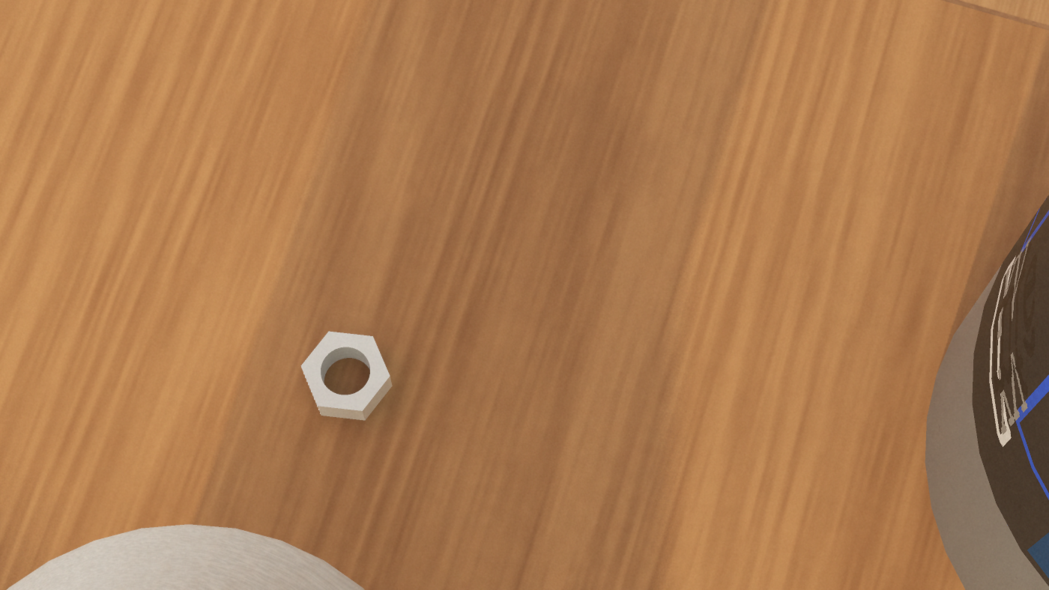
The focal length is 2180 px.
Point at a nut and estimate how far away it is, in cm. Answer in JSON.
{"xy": [336, 352], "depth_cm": 36.2}
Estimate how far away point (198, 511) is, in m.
0.360
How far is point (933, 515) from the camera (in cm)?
35.9
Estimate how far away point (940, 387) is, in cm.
35.6
